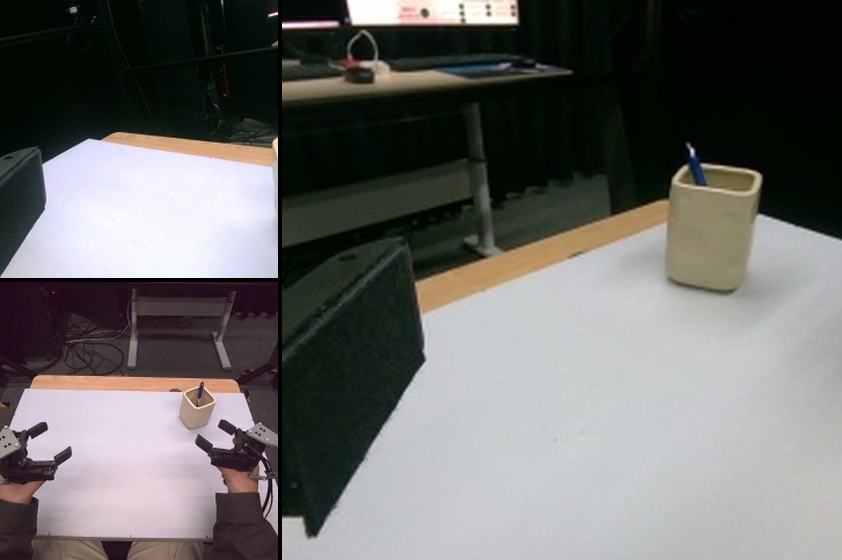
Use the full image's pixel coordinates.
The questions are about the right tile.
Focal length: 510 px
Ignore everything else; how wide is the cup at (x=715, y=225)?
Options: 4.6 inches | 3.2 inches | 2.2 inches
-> 3.2 inches
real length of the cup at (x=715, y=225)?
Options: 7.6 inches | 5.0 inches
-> 5.0 inches
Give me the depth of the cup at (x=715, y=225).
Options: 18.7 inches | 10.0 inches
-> 18.7 inches
